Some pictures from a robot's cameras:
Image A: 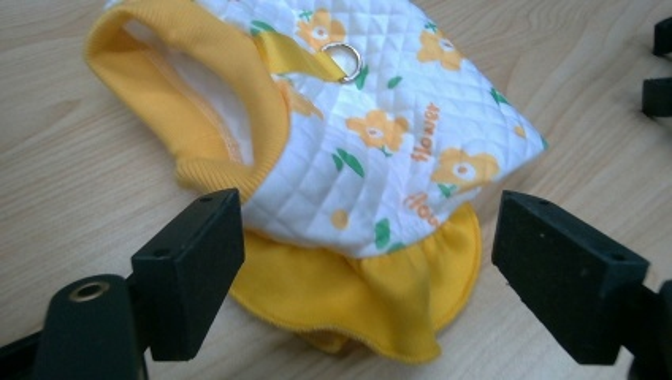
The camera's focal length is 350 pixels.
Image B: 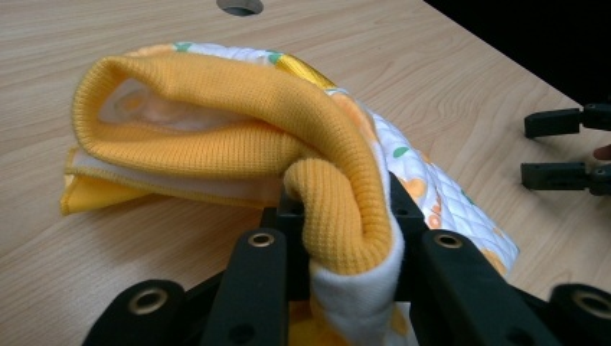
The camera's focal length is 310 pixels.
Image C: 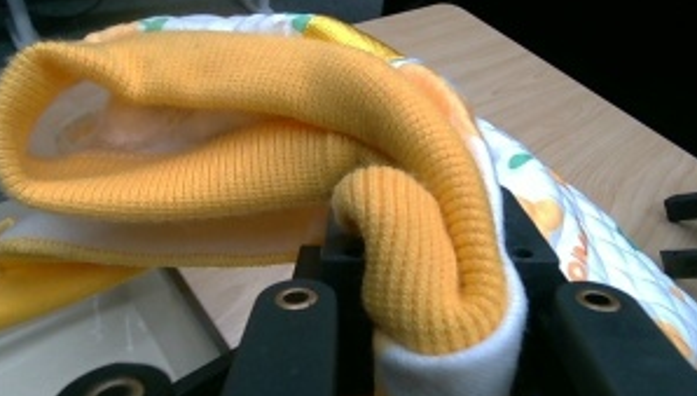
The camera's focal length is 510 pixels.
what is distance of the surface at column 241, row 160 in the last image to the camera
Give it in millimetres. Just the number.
97
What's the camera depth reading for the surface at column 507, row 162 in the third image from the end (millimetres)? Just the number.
147
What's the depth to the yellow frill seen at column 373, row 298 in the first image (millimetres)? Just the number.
122
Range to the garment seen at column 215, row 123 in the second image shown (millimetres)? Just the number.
101
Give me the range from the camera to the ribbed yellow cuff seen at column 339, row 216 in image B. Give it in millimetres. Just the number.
72
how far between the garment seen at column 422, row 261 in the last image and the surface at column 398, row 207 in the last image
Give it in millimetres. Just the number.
10
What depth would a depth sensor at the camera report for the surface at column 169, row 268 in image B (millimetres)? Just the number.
169
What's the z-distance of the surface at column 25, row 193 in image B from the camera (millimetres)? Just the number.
177
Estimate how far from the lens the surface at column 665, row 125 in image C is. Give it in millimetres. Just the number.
873
